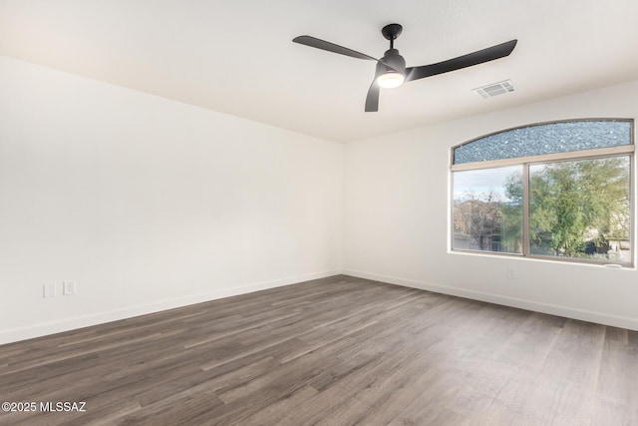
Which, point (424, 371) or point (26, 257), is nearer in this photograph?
point (424, 371)

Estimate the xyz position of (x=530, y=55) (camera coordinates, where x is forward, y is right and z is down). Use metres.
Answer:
(2.66, 1.85, -1.37)

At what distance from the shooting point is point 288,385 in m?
2.10

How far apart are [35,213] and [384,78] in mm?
3437

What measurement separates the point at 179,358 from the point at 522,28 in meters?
3.70

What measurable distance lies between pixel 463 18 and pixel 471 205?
2934mm

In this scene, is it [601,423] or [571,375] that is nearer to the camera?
[601,423]

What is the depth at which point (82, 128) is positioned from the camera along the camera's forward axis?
317 cm

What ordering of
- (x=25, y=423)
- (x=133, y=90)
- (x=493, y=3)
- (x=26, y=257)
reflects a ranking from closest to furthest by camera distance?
1. (x=25, y=423)
2. (x=493, y=3)
3. (x=26, y=257)
4. (x=133, y=90)

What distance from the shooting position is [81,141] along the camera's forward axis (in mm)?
3168

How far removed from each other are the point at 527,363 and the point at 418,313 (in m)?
1.28

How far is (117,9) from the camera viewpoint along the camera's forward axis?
2133mm

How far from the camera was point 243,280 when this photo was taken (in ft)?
14.7

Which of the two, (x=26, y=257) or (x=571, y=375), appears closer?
(x=571, y=375)

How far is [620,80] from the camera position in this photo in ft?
10.5

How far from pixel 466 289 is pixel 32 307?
5.02 meters

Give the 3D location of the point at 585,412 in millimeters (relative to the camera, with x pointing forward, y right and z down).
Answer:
(1847, 1616, 1208)

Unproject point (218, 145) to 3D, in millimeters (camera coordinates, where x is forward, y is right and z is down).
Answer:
(4207, -1383, -936)

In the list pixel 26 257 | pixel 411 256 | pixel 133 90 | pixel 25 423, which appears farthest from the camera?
pixel 411 256

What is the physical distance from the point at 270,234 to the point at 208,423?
3220 millimetres

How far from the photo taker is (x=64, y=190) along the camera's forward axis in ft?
10.0

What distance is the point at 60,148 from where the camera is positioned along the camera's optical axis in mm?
3047

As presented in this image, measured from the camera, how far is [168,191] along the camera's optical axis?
3766 millimetres
